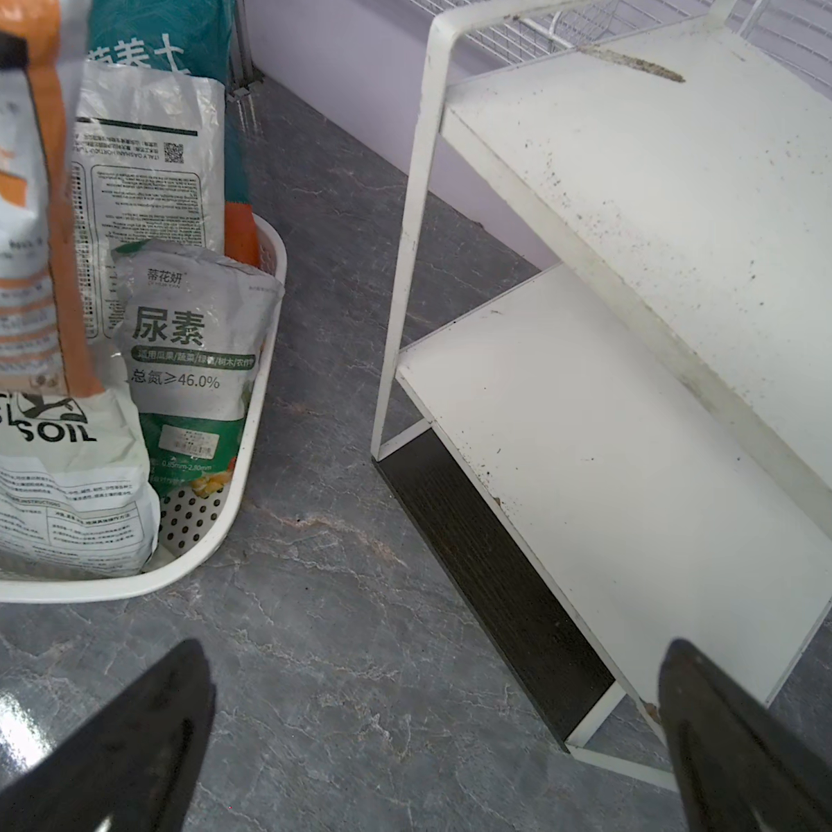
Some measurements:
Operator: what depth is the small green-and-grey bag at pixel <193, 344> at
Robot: It's roughly 33.2 centimetres from the lens.
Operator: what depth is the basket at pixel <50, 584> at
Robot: It's roughly 29.9 centimetres from the lens.
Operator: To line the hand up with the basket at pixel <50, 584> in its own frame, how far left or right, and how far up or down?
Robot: The alignment correction needed for the basket at pixel <50, 584> in the gripper's frame is 24.6 centimetres left and 14.2 centimetres down.
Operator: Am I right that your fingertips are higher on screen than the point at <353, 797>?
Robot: Yes.
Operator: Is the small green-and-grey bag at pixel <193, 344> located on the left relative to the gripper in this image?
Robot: yes
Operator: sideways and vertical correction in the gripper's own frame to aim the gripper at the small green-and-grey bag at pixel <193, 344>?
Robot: The sideways and vertical offset from the gripper's axis to the small green-and-grey bag at pixel <193, 344> is 17.1 centimetres left and 2.5 centimetres down.
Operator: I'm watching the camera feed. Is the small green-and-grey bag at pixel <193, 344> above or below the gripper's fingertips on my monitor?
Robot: In the photo, the small green-and-grey bag at pixel <193, 344> is above the gripper's fingertips.
